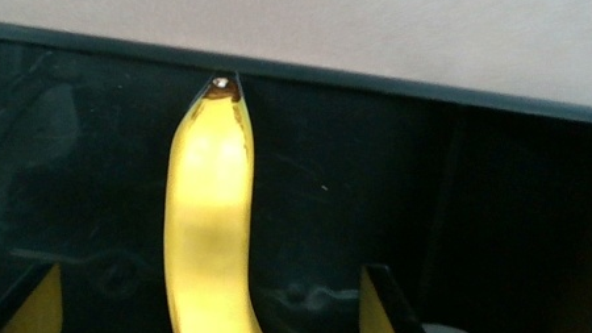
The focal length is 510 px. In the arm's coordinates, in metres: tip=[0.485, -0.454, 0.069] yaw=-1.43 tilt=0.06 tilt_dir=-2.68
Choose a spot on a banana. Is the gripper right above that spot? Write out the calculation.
Banana: at (213, 269)
Where the gripper would land: (214, 248)
Gap right in the image ≈ 0.000 m
Gap up in the image ≈ -0.009 m
Image right, in the arm's axes = (cos(yaw), sin(yaw)) = (cos(-1.43), sin(-1.43)) = (0.140, -0.990)
Image up, in the arm's axes = (-sin(yaw), cos(yaw)) = (0.990, 0.140)
Move = gap right × image right + gap up × image up = 0.000 × (0.140, -0.990) + (-0.009) × (0.990, 0.140) = (-0.009, -0.001) m
Goal = tip + move = (0.485, -0.454) + (-0.009, -0.001) = (0.476, -0.455) m
Length of the move = √((-0.009)² + (-0.001)²) = 0.009 m
Lined up (within 0.02 m)? 0.009 < 0.02, so yes
